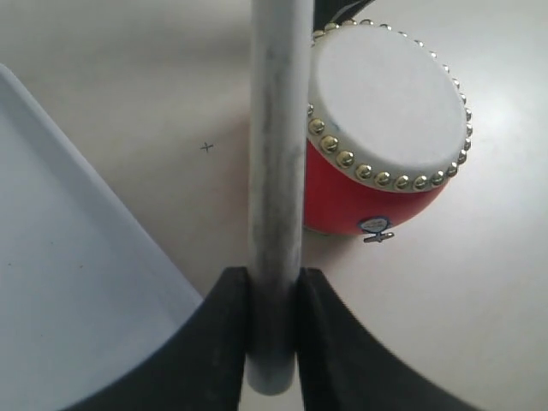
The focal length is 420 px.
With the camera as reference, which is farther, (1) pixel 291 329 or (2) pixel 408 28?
(2) pixel 408 28

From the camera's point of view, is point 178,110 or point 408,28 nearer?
point 178,110

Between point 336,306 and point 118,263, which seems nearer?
point 336,306

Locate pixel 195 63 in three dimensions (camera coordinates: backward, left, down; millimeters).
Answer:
(-352, 64, -102)

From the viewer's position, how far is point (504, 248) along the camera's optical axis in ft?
1.210

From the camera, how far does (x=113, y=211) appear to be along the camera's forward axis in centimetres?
27.7

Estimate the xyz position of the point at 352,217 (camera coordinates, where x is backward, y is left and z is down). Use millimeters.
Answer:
(-261, -49, 19)

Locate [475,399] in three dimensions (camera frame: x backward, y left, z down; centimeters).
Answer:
(-30.4, -14.5, 15.2)

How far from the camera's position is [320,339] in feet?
0.266

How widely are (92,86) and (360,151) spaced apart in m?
0.207

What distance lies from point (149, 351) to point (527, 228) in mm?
338

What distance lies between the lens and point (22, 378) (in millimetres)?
229

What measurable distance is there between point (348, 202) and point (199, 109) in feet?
0.496

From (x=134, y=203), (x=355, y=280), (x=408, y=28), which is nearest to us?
(x=134, y=203)

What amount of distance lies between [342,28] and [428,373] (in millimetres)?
244

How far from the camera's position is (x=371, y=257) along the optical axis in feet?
1.069

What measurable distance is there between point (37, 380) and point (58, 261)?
0.066m

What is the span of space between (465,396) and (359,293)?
0.335ft

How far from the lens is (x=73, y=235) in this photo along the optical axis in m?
0.266

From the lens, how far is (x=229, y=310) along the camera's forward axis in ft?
0.296

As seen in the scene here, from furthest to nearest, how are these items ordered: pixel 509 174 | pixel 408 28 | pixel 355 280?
1. pixel 408 28
2. pixel 509 174
3. pixel 355 280

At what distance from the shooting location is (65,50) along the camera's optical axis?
0.320m

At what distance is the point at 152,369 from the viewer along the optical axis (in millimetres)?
69
